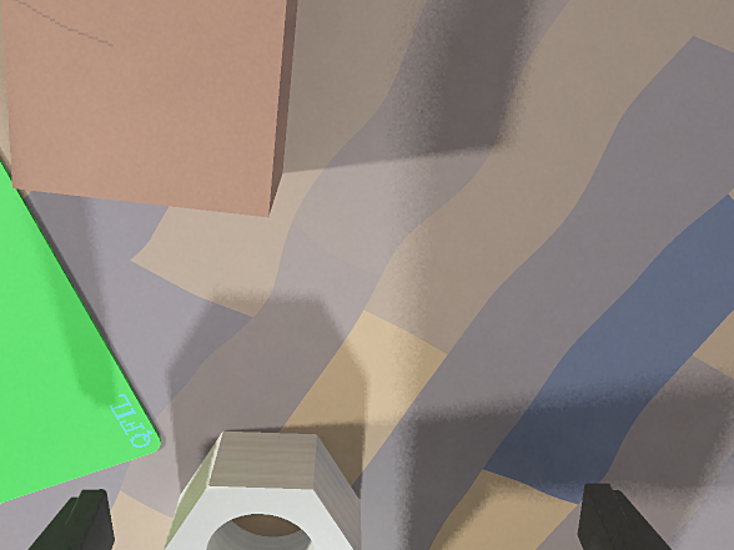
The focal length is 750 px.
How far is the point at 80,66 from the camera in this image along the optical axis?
4.58 inches

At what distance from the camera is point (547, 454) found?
18.1cm

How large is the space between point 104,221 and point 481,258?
8.0 centimetres

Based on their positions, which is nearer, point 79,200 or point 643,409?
point 79,200

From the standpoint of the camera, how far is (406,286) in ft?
0.535

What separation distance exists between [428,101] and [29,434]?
12.0 cm

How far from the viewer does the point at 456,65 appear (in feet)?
0.477

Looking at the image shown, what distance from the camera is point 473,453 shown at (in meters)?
0.180

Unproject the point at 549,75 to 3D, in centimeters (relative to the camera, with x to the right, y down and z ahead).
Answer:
(3.5, -3.9, 14.7)

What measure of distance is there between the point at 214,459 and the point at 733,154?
0.417 ft

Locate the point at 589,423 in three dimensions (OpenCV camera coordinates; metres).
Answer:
(0.052, 0.035, 0.178)

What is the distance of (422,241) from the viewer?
159mm

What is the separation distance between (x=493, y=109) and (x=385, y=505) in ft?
0.326

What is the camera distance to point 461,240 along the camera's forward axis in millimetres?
159

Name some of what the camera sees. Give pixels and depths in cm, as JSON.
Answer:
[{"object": "block", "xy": [150, 67], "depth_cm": 11.7}]

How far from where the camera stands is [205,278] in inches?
6.36
